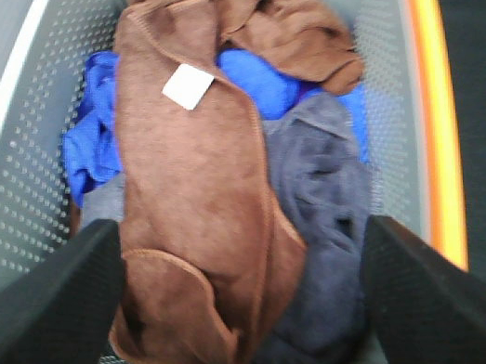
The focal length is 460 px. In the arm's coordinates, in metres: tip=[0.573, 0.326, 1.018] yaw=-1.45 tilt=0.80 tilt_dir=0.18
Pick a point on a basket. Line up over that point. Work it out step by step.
Basket: pixel (29, 161)
Where the gripper would land: (249, 304)
Gap right in the image ≈ -0.155 m
Gap up in the image ≈ 0.095 m
Image right, in the arm's axes = (cos(yaw), sin(yaw)) = (cos(-1.45), sin(-1.45)) = (0.121, -0.993)
Image up, in the arm's axes = (-sin(yaw), cos(yaw)) = (0.993, 0.121)
Move = gap right × image right + gap up × image up = -0.155 × (0.121, -0.993) + 0.095 × (0.993, 0.121) = (0.076, 0.165) m
New position = tip + move = (0.573, 0.326) + (0.076, 0.165) = (0.649, 0.491) m
Distance to move = √(0.076² + 0.165²) = 0.182 m
Already lined up (within 0.02 m)? 0.182 ≥ 0.02, so no
